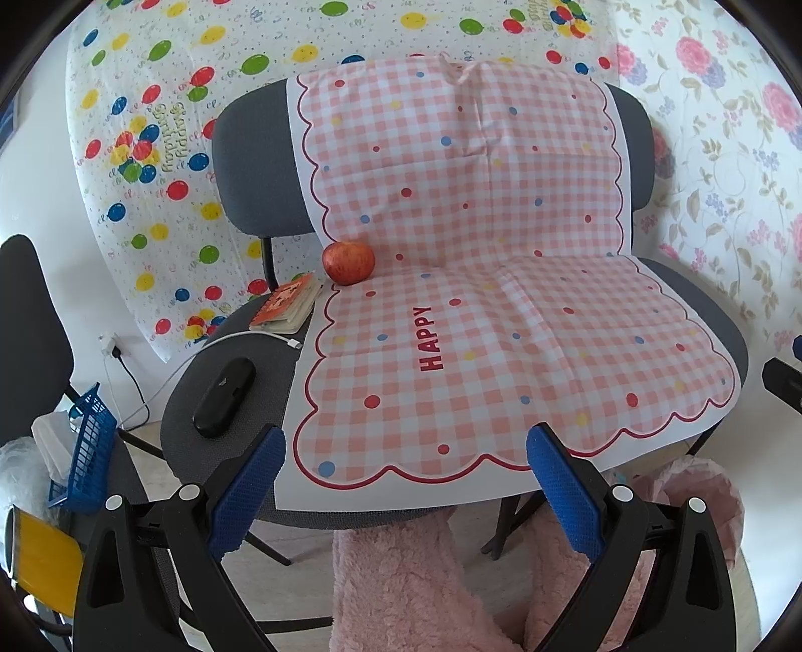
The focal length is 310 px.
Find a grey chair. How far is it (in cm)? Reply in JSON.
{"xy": [251, 165], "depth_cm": 38.7}
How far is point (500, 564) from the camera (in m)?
0.506
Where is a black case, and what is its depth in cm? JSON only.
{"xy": [224, 396], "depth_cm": 27.7}
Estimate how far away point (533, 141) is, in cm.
38.5
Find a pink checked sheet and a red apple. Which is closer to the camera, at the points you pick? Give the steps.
Pink checked sheet: pixel (490, 321), depth ≈ 33.9 cm
Red apple: pixel (348, 263), depth ≈ 44.4 cm
Compare the depths: 33.9 < 44.4
Closer to the camera: pink checked sheet
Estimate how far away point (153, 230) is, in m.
0.479
